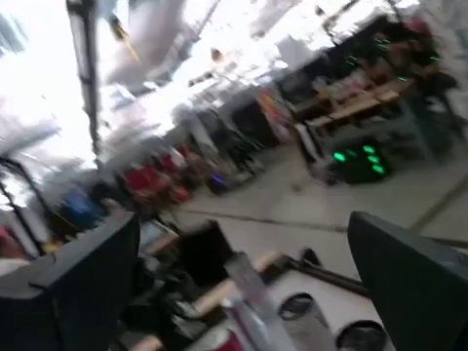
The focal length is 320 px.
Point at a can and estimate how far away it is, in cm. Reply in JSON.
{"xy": [301, 316], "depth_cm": 41.5}
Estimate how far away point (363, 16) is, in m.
3.06
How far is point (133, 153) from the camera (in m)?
4.37
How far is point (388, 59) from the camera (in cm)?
276.2
